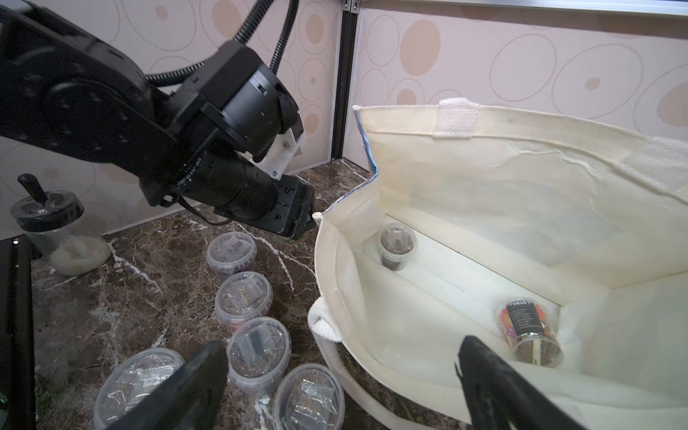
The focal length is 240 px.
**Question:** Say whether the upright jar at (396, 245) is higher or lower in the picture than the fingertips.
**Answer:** In the picture, the upright jar at (396, 245) appears higher than the fingertips.

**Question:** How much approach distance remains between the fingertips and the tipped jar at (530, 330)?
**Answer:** 6 inches in the pointing direction.

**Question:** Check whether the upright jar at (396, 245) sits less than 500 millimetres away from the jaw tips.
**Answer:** yes

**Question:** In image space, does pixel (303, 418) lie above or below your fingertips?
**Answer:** In the image, pixel (303, 418) is below the fingertips.

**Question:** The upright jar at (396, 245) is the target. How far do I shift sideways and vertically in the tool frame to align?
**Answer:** Move 4 inches to the right and 6 inches down.

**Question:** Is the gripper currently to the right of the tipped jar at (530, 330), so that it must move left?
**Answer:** no

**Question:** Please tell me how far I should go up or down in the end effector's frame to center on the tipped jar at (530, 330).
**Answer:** The gripper's vertical error to the tipped jar at (530, 330), expressed in its own frame, is 7 inches down.

